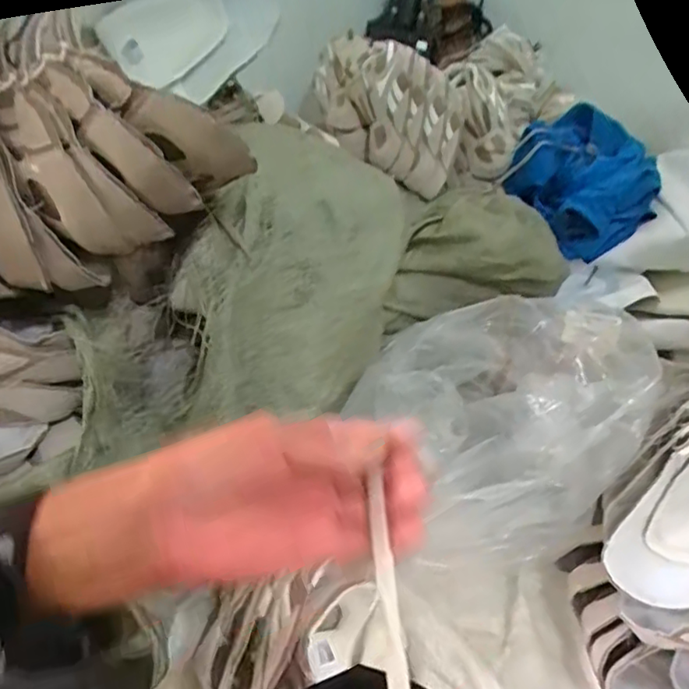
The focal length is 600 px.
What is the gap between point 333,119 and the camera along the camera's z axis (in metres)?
1.214

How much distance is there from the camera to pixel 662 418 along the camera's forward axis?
0.697 metres

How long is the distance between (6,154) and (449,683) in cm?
66.3

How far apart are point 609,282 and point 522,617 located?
795 millimetres

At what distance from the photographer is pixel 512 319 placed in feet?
2.822

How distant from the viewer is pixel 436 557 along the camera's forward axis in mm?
647

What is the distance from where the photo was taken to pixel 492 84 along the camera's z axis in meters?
1.201

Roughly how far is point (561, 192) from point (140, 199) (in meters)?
0.978

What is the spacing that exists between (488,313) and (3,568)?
741mm

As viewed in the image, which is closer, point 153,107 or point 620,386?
point 153,107

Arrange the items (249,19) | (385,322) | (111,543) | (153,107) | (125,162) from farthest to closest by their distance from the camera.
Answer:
(385,322) → (249,19) → (125,162) → (153,107) → (111,543)

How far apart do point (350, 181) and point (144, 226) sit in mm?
213

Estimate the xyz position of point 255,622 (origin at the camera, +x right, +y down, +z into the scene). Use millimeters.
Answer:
(-91, 285, 616)

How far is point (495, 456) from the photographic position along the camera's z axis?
0.681 metres

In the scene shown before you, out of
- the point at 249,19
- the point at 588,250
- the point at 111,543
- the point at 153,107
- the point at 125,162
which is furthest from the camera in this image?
the point at 588,250

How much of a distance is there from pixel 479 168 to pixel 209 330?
0.886 m

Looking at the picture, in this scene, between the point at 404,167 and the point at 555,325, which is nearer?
the point at 555,325

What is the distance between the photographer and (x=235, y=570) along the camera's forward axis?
242mm

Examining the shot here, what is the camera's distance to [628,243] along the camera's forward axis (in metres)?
1.239

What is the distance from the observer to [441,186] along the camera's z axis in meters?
1.188

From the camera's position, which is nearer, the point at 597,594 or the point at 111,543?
the point at 111,543

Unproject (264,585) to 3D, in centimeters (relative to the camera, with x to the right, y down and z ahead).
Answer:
(-8.3, 24.9, 62.1)

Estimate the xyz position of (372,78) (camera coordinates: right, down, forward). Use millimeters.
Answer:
(53, -509, 1148)
